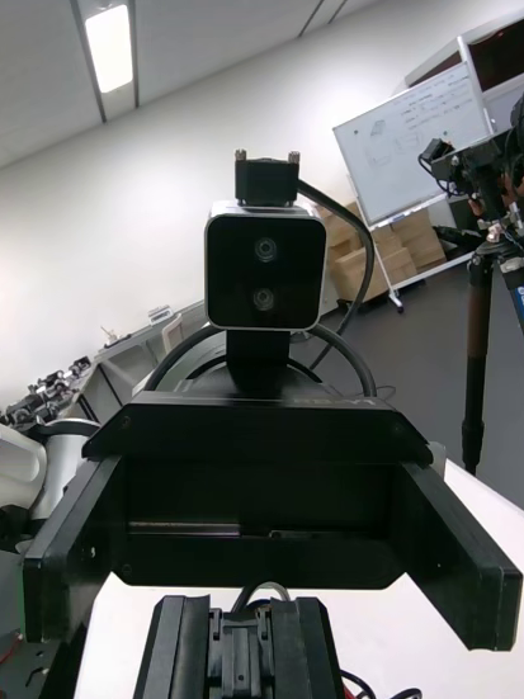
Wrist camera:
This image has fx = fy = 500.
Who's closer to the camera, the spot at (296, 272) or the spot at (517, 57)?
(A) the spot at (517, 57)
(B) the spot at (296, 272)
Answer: B
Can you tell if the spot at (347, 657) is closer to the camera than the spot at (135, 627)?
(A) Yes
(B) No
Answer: A
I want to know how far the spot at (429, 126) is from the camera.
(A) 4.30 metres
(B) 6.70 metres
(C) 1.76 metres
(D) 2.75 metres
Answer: A
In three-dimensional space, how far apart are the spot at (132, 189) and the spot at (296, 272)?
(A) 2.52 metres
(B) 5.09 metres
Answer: B
